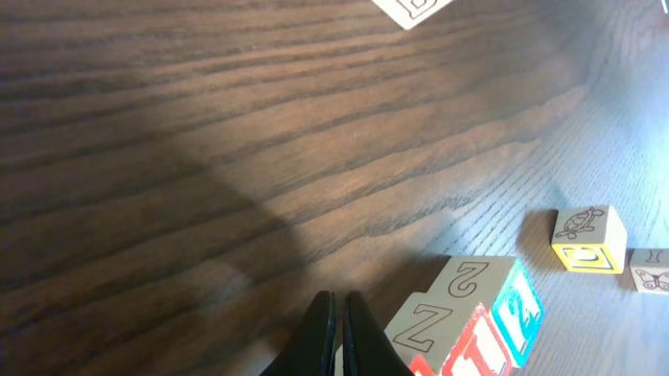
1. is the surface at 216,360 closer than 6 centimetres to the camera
No
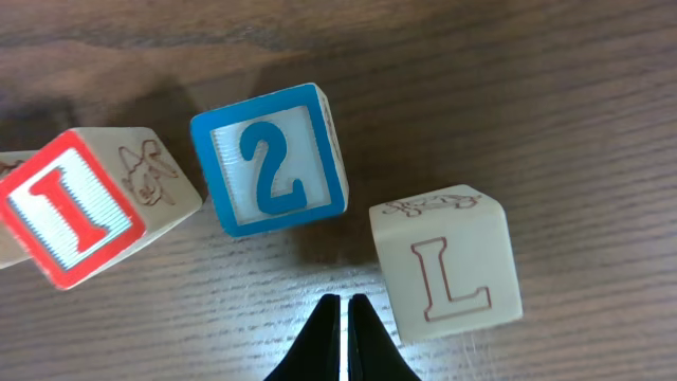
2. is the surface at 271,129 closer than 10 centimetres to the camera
Yes
